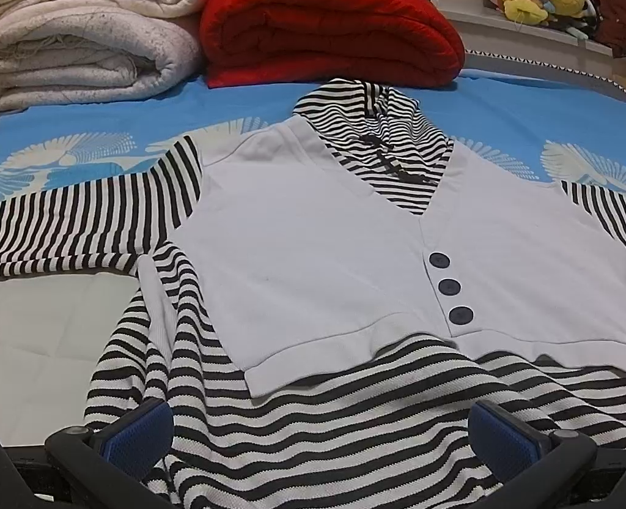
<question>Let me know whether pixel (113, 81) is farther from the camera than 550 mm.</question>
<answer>Yes.</answer>
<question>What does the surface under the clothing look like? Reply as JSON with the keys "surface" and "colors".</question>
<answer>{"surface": "patterned fabric, like a bed sheet", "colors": ["blue", "white"]}</answer>
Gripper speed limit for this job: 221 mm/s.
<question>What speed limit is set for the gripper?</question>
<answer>The gripper speed limit is 221 mm/s.</answer>
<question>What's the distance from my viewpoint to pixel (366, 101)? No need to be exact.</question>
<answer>That's 729 mm.</answer>
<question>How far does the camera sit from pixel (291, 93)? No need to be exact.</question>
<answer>Close to 845 mm.</answer>
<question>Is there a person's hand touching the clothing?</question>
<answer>No, none is visible.</answer>
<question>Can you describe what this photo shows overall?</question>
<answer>A white and black striped hooded top is spread out, with a white vest-like front and three dark buttons. Behind it are folded bedding items, one red and others pale. Two dark gripper fingers with blue pads reach in from the bottom of the view.</answer>
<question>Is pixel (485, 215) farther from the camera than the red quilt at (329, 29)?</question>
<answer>No.</answer>
